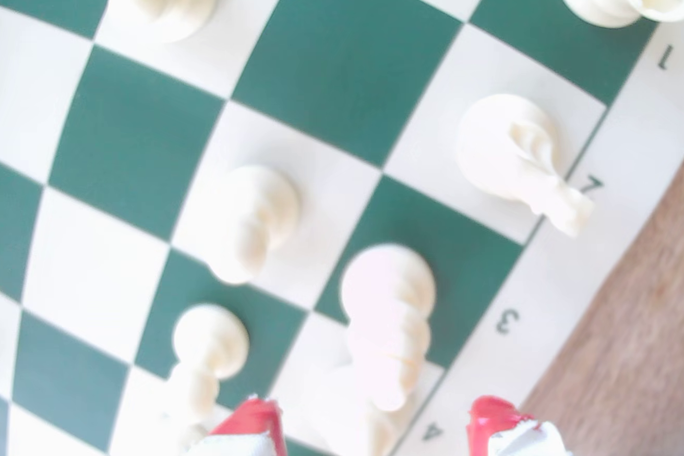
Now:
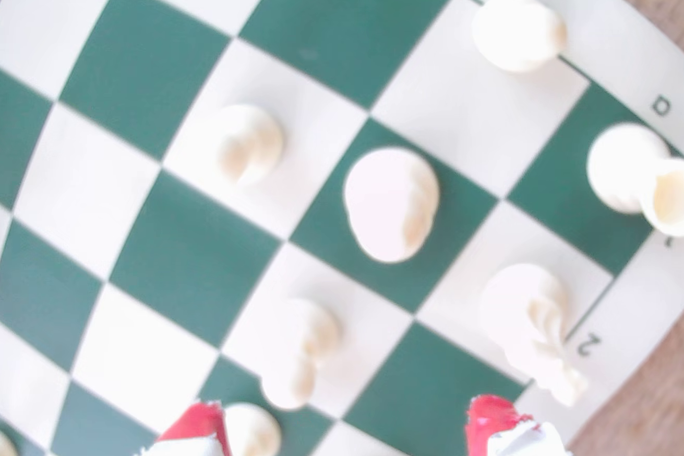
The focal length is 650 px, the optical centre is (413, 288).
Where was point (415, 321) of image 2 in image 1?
[383, 175]
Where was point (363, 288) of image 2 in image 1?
[320, 142]
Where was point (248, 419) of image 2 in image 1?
[208, 321]
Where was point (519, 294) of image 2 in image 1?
[498, 120]
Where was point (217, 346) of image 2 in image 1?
[167, 238]
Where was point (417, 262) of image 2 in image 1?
[378, 105]
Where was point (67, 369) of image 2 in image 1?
[18, 298]
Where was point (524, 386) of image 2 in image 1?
[523, 245]
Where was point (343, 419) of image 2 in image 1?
[315, 309]
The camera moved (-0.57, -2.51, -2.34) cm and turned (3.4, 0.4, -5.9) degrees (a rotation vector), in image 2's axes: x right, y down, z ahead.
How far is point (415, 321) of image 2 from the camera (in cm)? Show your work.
Match in image 1: (383, 175)
Lens distortion: small
Corrected for the turn = (383, 175) rotated by (-3.4, -0.4, 5.9) degrees = (388, 212)
Disparity in y = 212 - 321 = -109 px
Pixels from centre = 212 - 288 = -76 px
Depth = (focal length × move down - pixels from centre × move ahead) / disparity = (650 × (-2.51) - (-76) × (-2.34)) / (-109) = (-1631.5 - 177.84) / (-109) = -1809.34 / (-109) = 16.6 cm
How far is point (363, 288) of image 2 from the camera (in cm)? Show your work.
Match in image 1: (320, 142)
Lens distortion: small
Corrected for the turn = (320, 142) rotated by (-3.4, -0.4, 5.9) degrees = (330, 173)
Disparity in y = 173 - 288 = -115 px
Pixels from centre = 173 - 288 = -115 px
Depth = (focal length × move down - pixels from centre × move ahead) / disparity = (650 × (-2.51) - (-115) × (-2.34)) / (-115) = (-1631.5 - 269.1) / (-115) = -1900.6 / (-115) = 16.5 cm
